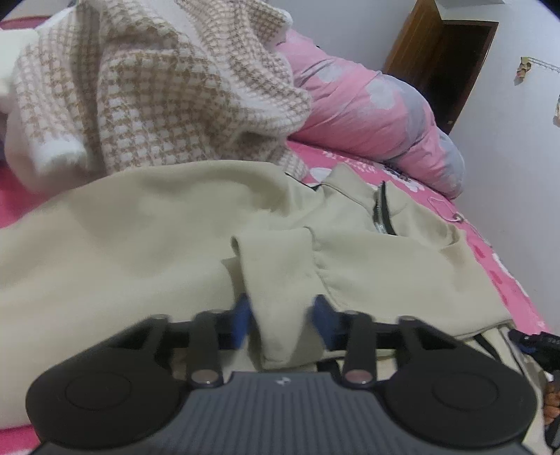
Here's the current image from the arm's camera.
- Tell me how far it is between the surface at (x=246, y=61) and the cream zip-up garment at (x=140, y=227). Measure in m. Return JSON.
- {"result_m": 0.284}
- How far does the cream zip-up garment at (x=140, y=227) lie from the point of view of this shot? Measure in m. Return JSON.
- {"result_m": 0.168}
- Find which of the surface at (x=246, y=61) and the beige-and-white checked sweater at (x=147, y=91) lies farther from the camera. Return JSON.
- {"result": "surface at (x=246, y=61)"}
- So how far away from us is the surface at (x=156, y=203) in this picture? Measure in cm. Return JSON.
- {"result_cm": 17.6}
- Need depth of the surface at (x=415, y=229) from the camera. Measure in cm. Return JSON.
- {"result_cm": 37.8}
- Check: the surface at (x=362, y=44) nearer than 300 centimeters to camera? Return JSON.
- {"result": true}
